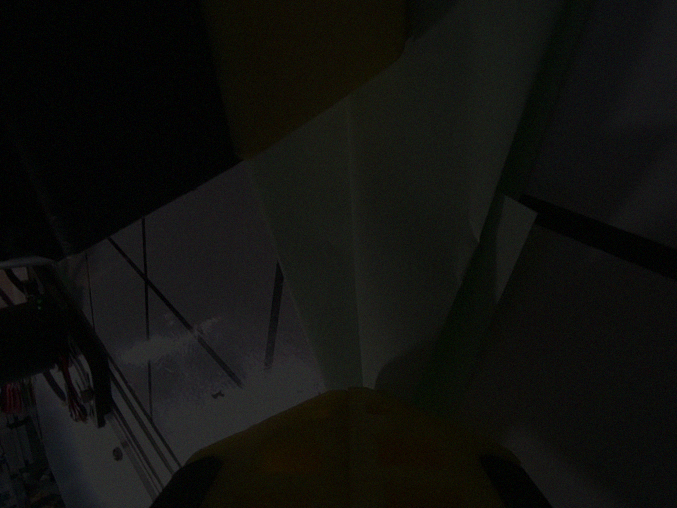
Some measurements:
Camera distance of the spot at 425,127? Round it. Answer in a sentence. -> The spot at 425,127 lies at roughly 8 cm from the camera.
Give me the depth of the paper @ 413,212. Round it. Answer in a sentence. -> Relative to the camera, the paper @ 413,212 sits at a depth of 9 cm.
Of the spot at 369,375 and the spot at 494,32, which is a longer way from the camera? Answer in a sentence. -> Between the spot at 369,375 and the spot at 494,32, the greater distance from the camera belongs to the spot at 369,375.
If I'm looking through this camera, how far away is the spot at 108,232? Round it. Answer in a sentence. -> The distance from the camera to the spot at 108,232 is 7 cm.
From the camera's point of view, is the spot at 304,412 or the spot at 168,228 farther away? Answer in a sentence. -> Of the two, the spot at 168,228 and the spot at 304,412, the farther is the spot at 168,228.
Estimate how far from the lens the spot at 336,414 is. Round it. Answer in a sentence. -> From the viewpoint of this photo, the spot at 336,414 is 8 cm away.
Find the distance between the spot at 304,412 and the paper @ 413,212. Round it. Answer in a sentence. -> Measured in 3D, the distance from the spot at 304,412 to the paper @ 413,212 is 4 cm.
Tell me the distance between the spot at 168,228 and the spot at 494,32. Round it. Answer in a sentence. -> The actual distance between the spot at 168,228 and the spot at 494,32 is close to 15 cm.
